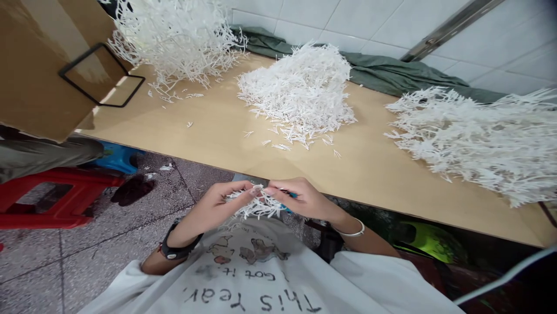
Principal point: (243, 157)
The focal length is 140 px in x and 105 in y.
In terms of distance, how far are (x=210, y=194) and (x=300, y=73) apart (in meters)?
0.367

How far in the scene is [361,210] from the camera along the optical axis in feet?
3.552

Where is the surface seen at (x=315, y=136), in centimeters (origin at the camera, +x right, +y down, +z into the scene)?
(18.0, -6.9, 34.1)

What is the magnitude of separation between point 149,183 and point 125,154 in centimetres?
30.3

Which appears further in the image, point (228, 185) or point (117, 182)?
point (117, 182)

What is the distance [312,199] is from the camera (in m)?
0.183

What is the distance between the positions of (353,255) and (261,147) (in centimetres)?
30.4

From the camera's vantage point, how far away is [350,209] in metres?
1.048

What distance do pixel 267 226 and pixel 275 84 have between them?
469 mm

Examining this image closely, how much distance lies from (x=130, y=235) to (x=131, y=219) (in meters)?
0.111

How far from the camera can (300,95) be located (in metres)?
0.298

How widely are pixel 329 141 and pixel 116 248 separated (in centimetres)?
126.7

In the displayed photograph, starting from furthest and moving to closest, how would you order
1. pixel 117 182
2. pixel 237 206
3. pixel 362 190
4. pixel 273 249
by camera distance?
pixel 117 182 → pixel 362 190 → pixel 273 249 → pixel 237 206

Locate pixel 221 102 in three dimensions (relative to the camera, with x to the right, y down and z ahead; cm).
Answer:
(-5.8, -19.2, 36.1)

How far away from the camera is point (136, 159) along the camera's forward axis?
1.083 m

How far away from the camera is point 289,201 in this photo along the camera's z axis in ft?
0.604

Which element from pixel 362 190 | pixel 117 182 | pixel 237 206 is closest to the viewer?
pixel 237 206

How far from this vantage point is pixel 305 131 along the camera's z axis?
13.46 inches

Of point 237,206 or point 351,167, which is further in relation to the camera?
point 351,167

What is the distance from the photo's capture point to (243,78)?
39.6cm

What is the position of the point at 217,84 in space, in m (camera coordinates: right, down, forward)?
(-0.076, -0.274, 0.392)

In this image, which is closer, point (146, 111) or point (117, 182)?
point (146, 111)

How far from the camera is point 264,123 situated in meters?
0.342
